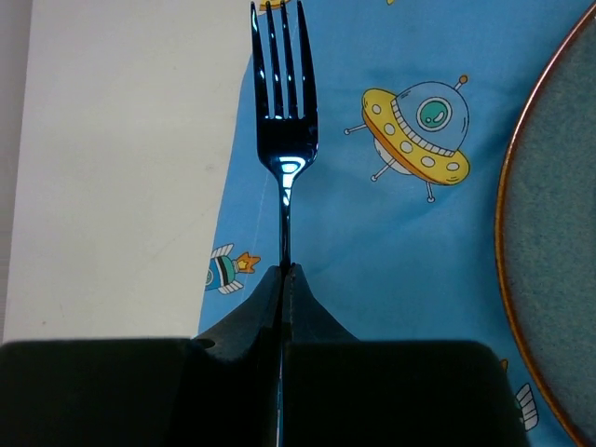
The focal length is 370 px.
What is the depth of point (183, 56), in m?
0.236
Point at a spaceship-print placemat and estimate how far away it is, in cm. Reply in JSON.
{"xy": [425, 81], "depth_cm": 16.0}
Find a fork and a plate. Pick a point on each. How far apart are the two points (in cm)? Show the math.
Fork: at (286, 135), depth ~ 14.2 cm
Plate: at (545, 225), depth ~ 12.7 cm
Offset in the image plane ~ 9.7 cm
Depth offset = 14.2 - 12.7 = 1.5 cm
Distance = sqrt(offset in the image plane**2 + depth offset**2) = sqrt(9.7**2 + 1.5**2) = 9.8 cm
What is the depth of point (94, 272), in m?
0.285
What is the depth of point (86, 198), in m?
0.290
